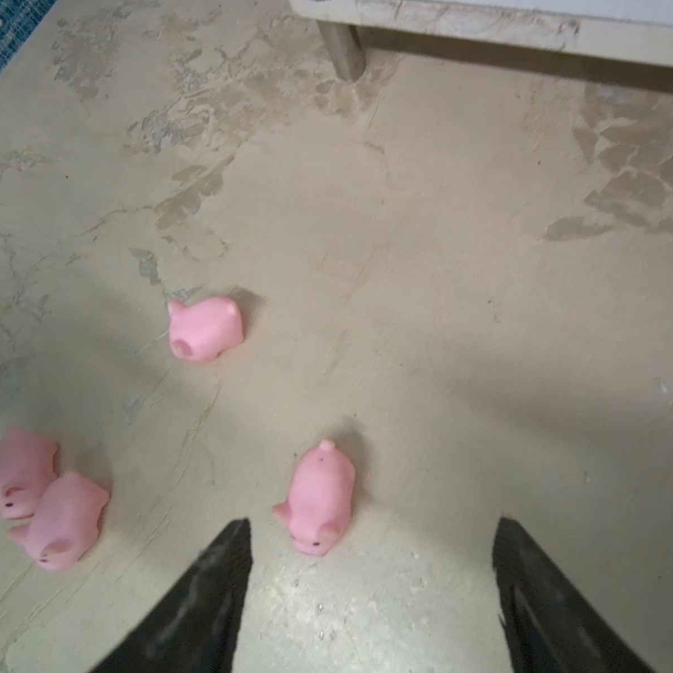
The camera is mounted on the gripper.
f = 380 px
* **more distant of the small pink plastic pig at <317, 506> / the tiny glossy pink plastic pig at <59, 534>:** tiny glossy pink plastic pig
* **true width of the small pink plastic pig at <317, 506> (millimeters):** 31
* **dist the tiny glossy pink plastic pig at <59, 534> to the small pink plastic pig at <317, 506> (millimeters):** 145
